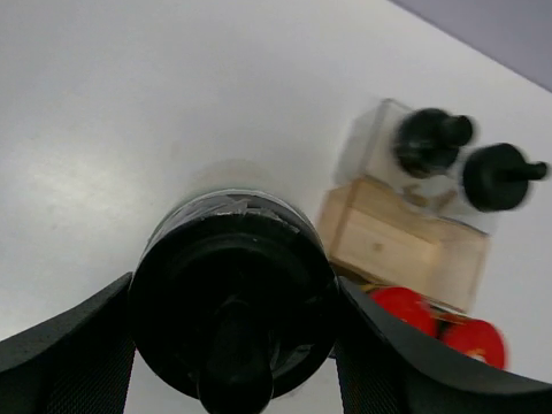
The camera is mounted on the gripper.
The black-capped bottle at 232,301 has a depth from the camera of 4 inches.
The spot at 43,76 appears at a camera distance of 15 inches.
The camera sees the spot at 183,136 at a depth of 17 inches.
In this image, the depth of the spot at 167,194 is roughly 16 inches.
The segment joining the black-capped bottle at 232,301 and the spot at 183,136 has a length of 13 inches.
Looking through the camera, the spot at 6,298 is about 14 inches away.
